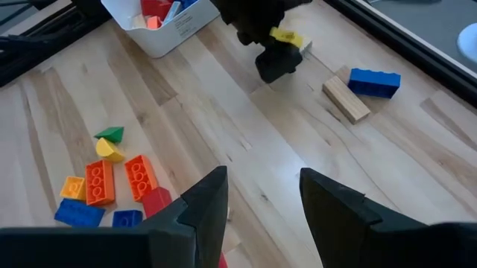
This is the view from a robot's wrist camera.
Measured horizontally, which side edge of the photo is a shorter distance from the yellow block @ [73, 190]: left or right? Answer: left
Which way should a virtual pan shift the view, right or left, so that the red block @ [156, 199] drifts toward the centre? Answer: left
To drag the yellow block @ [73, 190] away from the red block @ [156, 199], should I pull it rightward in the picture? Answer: no
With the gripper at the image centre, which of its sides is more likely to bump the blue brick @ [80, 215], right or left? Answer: left
